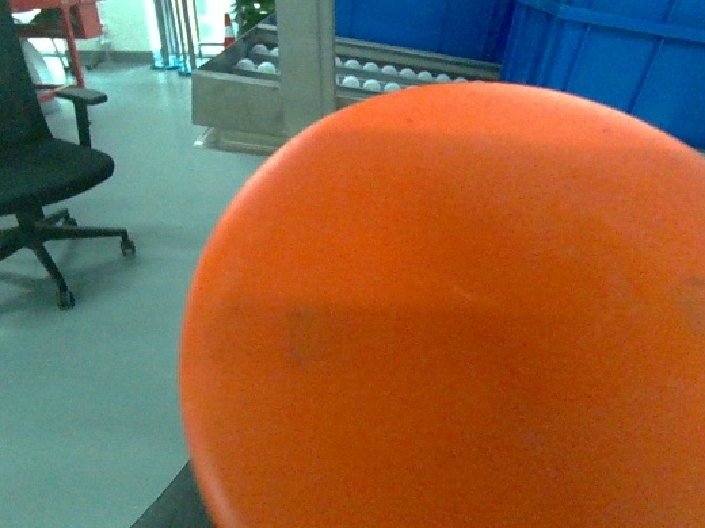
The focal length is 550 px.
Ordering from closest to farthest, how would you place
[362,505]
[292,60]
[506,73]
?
[362,505] → [292,60] → [506,73]

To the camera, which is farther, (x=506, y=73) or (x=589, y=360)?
(x=506, y=73)

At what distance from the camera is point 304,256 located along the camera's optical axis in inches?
2.75

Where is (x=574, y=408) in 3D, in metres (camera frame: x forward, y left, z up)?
(0.062, -0.025, -0.017)

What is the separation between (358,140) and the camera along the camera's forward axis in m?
0.078

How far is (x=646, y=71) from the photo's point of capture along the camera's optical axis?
2.421 ft

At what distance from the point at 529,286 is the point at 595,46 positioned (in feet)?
2.589

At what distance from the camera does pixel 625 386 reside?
63 mm

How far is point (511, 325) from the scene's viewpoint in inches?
2.56

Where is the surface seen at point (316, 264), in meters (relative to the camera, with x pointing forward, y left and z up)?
(0.069, 0.005, 0.000)

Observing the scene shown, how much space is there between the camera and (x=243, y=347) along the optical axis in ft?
0.217

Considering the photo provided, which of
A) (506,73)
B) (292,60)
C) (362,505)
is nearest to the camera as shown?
(362,505)

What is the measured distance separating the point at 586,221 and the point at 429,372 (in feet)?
0.096

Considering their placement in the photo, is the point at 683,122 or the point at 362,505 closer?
the point at 362,505

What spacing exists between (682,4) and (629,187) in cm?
80.6

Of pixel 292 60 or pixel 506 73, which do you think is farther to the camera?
pixel 506 73

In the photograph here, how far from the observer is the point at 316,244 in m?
0.071

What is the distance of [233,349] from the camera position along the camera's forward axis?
0.217 ft

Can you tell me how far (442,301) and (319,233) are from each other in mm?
18

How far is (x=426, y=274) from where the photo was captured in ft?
0.224

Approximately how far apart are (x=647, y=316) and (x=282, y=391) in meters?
0.045

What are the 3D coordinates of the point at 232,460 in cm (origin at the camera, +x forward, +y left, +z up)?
(6.1, 1.3, -2.2)
